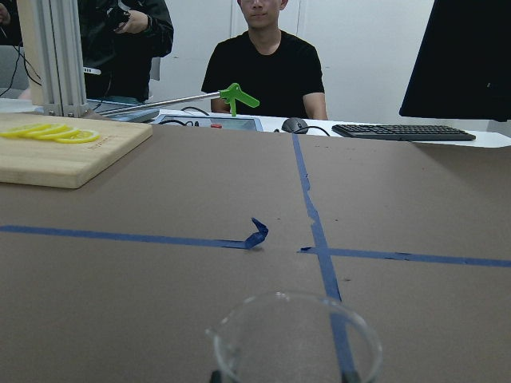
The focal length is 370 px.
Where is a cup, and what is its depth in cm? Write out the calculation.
Position in the image: (283, 337)
Opposite edges: (211, 337), (377, 337)
Size in pixels = 377 − 211 = 166 px
Physical size ≈ 9.4 cm
Depth = focal length × physical size ÷ size in pixels = 370 × 9.4 ÷ 166 = 21.0 cm
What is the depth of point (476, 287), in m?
0.265
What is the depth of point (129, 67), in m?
1.576
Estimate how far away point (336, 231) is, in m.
0.329
